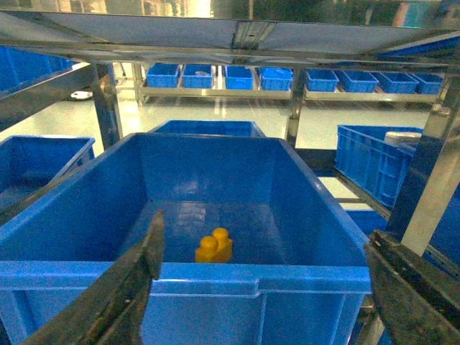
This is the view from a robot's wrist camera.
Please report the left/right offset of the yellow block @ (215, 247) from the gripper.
3.9 cm left.
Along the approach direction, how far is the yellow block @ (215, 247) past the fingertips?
About 26.9 cm.
